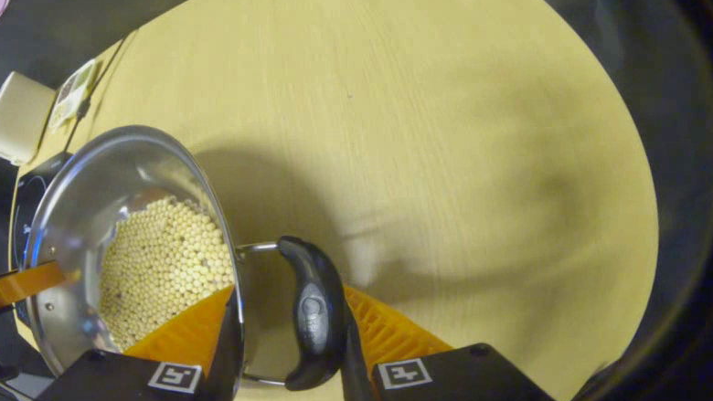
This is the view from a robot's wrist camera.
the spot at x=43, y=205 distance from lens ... 16.4 centimetres
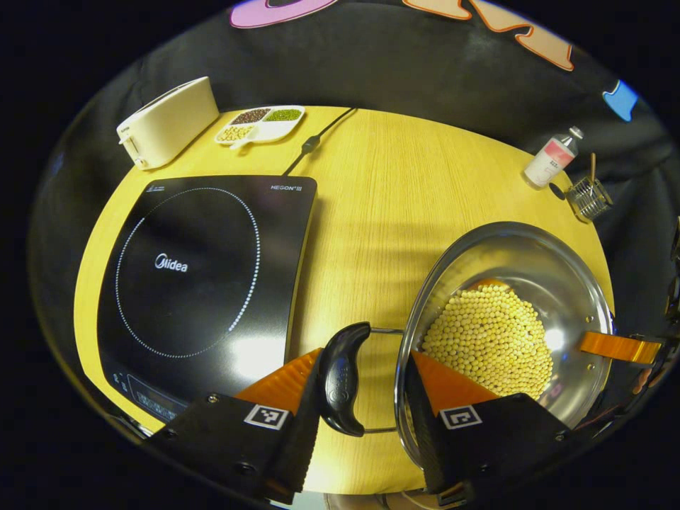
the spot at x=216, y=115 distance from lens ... 37.1 centimetres
